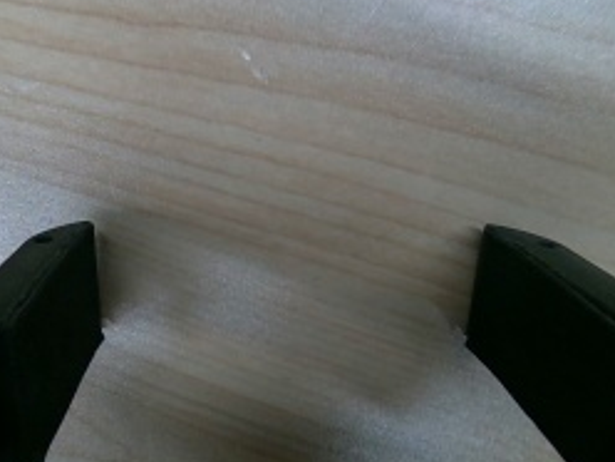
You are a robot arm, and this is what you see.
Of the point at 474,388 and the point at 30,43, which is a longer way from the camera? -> point at 474,388
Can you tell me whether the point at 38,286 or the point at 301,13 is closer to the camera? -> point at 38,286
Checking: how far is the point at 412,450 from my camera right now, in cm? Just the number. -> 11.3
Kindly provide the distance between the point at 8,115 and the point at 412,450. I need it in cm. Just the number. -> 10.2
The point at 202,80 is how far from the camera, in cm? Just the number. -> 9.5
